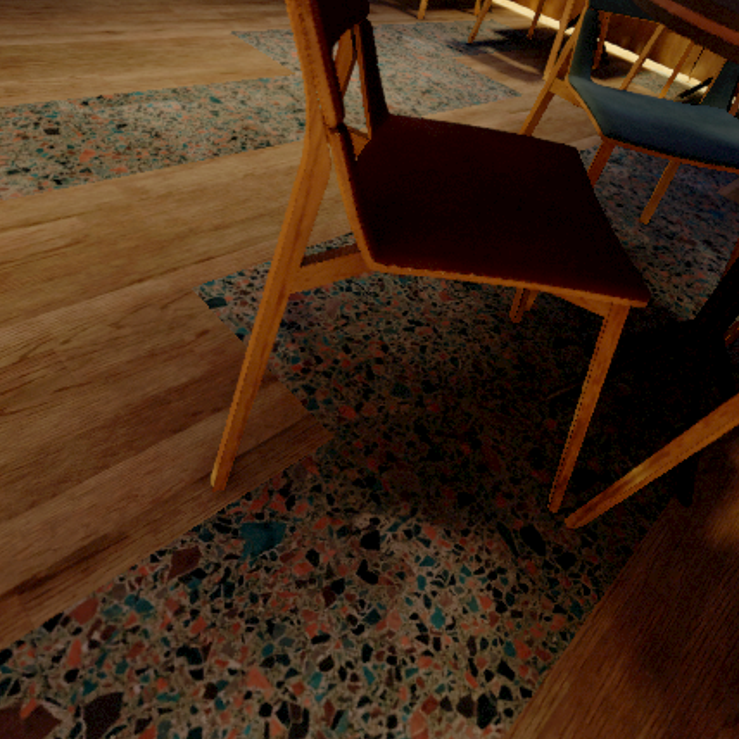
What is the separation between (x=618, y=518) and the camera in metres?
0.99

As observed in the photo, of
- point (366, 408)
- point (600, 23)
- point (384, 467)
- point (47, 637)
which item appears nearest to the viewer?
point (47, 637)

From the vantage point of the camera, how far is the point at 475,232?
719 mm

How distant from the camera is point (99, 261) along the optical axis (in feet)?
4.18

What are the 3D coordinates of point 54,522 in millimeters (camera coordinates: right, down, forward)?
(-452, 217, 874)

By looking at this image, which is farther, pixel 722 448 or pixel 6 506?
pixel 722 448

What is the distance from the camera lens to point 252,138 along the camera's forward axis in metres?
1.78

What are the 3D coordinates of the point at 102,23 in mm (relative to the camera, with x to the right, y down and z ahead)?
(-1081, -1425, 2270)

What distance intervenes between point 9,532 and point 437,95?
2.21 meters

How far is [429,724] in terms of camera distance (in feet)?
2.46

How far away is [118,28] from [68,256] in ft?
5.09

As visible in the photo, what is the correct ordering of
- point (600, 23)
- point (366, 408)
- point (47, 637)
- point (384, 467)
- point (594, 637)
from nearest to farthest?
point (47, 637), point (594, 637), point (384, 467), point (366, 408), point (600, 23)

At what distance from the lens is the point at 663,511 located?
1.01 m

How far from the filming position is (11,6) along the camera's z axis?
2238 millimetres

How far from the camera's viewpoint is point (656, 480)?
106cm

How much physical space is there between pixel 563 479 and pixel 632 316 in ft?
2.30

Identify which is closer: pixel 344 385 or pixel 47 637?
pixel 47 637

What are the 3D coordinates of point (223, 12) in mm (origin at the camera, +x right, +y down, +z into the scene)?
(-697, -1734, 2625)

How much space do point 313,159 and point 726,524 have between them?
998 millimetres

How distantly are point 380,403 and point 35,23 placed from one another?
218 cm

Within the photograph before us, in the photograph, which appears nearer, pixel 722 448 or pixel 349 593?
pixel 349 593

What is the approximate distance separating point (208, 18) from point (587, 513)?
8.93ft

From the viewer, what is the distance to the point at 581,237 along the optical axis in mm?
753
